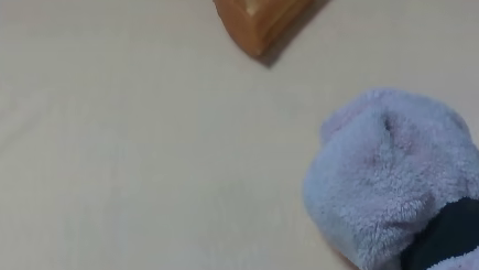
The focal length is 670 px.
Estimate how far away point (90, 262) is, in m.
0.405
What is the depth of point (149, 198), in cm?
42.6
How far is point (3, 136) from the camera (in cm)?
46.4
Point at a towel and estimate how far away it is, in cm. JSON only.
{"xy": [399, 157], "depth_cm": 31.7}
